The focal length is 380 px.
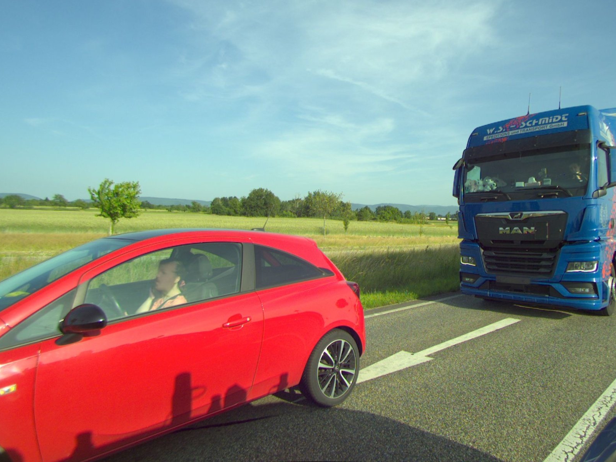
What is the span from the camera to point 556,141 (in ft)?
21.3

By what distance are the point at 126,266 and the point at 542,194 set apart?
22.0ft

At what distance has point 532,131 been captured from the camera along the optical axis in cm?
685

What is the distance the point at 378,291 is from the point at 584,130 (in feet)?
18.0

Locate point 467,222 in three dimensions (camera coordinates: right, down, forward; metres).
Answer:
(3.21, -0.16, 7.56)

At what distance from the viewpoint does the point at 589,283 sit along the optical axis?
6.10m

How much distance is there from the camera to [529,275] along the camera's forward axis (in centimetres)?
667

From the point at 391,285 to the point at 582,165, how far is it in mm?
5391

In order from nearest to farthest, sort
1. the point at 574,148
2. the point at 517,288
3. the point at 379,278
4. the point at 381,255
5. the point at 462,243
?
the point at 574,148, the point at 517,288, the point at 462,243, the point at 379,278, the point at 381,255

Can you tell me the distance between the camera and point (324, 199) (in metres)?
32.3

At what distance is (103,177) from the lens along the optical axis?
82.3ft

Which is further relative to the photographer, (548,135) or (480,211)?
(480,211)

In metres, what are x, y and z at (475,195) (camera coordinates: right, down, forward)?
(3.34, -0.69, 7.48)

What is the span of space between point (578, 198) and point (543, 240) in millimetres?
894

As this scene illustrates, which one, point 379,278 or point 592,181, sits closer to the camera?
point 592,181

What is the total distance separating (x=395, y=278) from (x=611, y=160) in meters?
6.25

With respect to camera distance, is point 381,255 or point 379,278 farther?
point 381,255

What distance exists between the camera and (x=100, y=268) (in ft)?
7.27

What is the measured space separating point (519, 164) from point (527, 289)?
2.88 metres

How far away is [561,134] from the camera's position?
6.50 metres

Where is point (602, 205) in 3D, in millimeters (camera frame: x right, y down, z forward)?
(4853, -410, 6131)

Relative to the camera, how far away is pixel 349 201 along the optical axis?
49.3m

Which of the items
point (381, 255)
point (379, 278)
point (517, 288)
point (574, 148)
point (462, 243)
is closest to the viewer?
point (574, 148)
